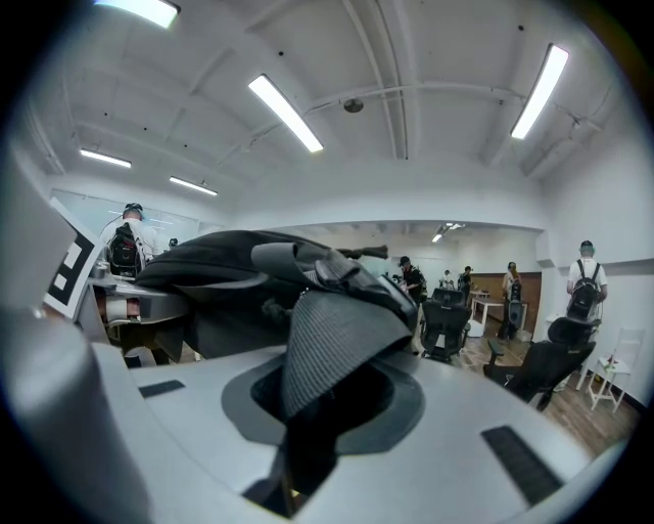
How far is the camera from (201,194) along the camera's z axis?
146.47 inches

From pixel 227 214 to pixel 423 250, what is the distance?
7511 millimetres

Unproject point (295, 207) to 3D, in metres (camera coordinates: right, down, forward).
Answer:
(-0.826, -1.374, 3.626)

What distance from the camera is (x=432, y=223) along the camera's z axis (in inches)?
97.51

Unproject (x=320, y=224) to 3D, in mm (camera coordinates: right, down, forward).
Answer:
(-198, -847, 3341)

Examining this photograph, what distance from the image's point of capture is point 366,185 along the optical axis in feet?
9.550

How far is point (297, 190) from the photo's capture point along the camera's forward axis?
3.632 meters

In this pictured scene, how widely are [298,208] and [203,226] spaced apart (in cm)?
354.2

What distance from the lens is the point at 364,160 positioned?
2.937 meters

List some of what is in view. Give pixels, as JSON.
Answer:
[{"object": "grey ribbed shoulder strap", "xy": [329, 349]}]

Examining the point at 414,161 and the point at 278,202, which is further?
the point at 278,202

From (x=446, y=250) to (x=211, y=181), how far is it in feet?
28.480

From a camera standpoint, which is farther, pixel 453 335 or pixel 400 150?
pixel 400 150

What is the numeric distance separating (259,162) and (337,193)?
2.275 meters

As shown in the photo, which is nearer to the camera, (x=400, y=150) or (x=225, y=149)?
(x=400, y=150)

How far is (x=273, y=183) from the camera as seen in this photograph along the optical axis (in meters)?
4.019

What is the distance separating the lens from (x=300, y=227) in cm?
367.3

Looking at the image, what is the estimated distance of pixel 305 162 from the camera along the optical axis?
3.391m
